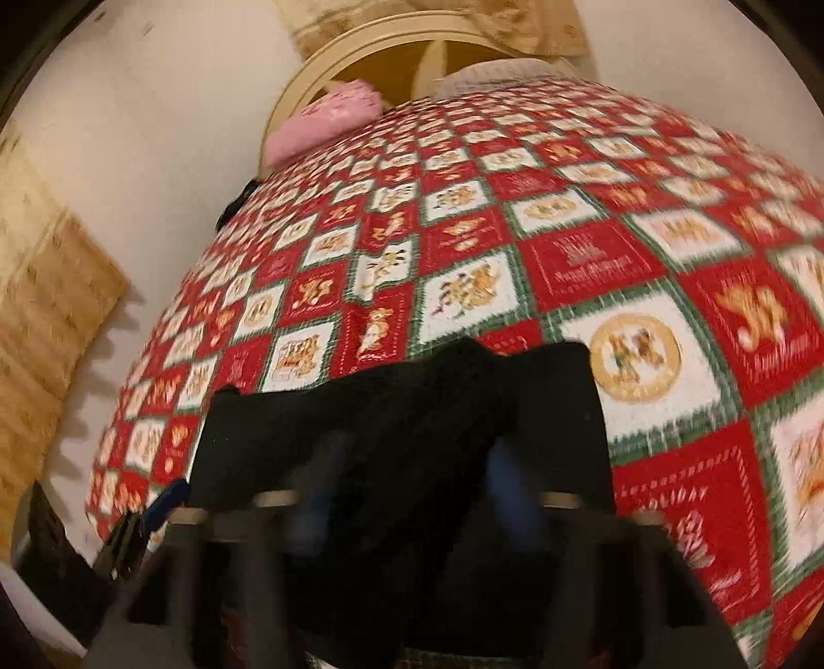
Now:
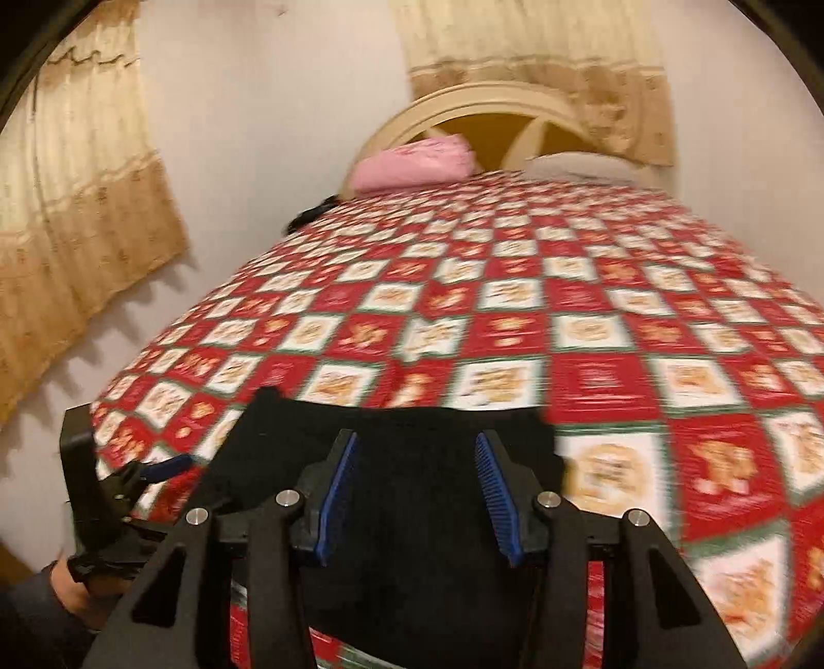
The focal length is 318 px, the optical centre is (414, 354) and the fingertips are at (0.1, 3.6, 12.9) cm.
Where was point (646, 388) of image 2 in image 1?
[635, 249]
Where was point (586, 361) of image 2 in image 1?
[559, 238]
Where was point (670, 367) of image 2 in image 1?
[653, 224]
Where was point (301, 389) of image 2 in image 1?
[263, 372]
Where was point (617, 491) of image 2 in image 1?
[649, 367]
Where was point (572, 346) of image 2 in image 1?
[537, 227]
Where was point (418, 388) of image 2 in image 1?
[383, 323]
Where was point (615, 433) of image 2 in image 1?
[620, 303]
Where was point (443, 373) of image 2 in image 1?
[406, 298]
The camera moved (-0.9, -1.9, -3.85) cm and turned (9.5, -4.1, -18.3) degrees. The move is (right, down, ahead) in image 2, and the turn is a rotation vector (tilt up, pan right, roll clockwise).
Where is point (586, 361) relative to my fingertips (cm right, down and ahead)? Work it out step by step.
In image 1: (559, 238)
Lens distortion: large, but it mostly cancels out here
Corrected for the turn = (559, 238) rotated by (-9.5, 4.1, 18.3) degrees = (603, 345)
Parallax in x = 603 - 586 = 17 px
Pixels from centre = 603 - 414 = 189 px
Depth = (focal length * move right - pixels from centre * move ahead) / parallax = (318 * (-0.9) - 189 * (-3.85)) / 17 = (-286.2 - (-727.65)) / 17 = 441.45 / 17 = 26.0 cm
Right of the camera ≈ 15.7 cm
Down from the camera ≈ 0.6 cm
Offset = (right, down, depth) - fingertips = (15.7, 0.6, 26.0) - (0.1, 3.6, 12.9) = (15.6, -3.0, 13.1) cm
If I closed now, would that point be between the fingertips? no
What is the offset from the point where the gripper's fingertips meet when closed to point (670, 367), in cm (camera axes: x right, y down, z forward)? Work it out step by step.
In image 1: (653, 224)
Lens distortion: too large to triangulate
Depth by eye ≈ 21.7 cm
Right of the camera ≈ 23.1 cm
Down from the camera ≈ 1.2 cm
Offset = (right, down, depth) - fingertips = (23.1, 1.2, 21.7) - (0.1, 3.6, 12.9) = (23.0, -2.4, 8.8) cm
If I closed now, would that point be between the fingertips? no
